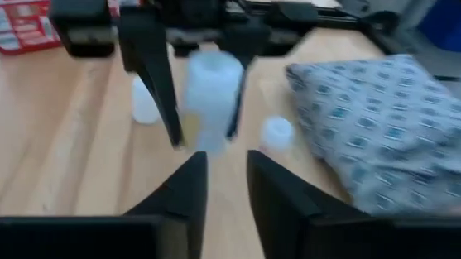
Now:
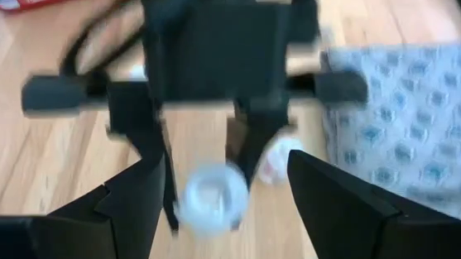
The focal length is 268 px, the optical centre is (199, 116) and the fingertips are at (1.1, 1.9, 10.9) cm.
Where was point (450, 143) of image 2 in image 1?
[397, 113]
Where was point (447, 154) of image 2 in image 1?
[398, 119]
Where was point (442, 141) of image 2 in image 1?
[391, 112]
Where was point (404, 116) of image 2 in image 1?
[359, 99]
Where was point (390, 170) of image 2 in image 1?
[360, 135]
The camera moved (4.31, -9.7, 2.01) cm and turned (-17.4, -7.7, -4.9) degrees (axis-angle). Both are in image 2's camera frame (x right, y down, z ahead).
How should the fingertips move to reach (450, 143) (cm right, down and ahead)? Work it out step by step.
Same point in image 1: (397, 113)
Lens distortion: small
With the camera's turn undone = (397, 113) rotated by (17.4, 7.7, 4.9) degrees = (474, 45)
Disparity in y = 45 - 143 = -98 px
Pixels from centre = 45 - 116 = -71 px
Depth = (focal length * move down - pixels from centre * move ahead) / disparity = (268 * (-9.7) - (-71) * 2.01) / (-98) = (-2599.6 - (-142.71)) / (-98) = -2456.89 / (-98) = 25.1 cm
Right of the camera: about 23.9 cm
Down from the camera: about 2.6 cm
From the fingertips = (right, down, depth) - fingertips = (23.9, 2.6, 25.1) - (1.1, 1.9, 10.9) = (22.8, 0.7, 14.2) cm
Is that point where the fingertips would close? no
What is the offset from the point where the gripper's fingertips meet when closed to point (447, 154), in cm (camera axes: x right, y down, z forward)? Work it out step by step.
Same point in image 1: (398, 119)
Lens distortion: small
With the camera's turn undone = (398, 119) rotated by (17.4, 7.7, 4.9) degrees = (472, 52)
Disparity in y = 52 - 154 = -102 px
Pixels from centre = 52 - 116 = -64 px
Depth = (focal length * move down - pixels from centre * move ahead) / disparity = (268 * (-9.7) - (-64) * 2.01) / (-102) = (-2599.6 - (-128.64)) / (-102) = -2470.96 / (-102) = 24.2 cm
Right of the camera: about 22.7 cm
Down from the camera: about 3.5 cm
From the fingertips = (right, down, depth) - fingertips = (22.7, 3.5, 24.2) - (1.1, 1.9, 10.9) = (21.6, 1.6, 13.3) cm
Is that point where the fingertips would close? no
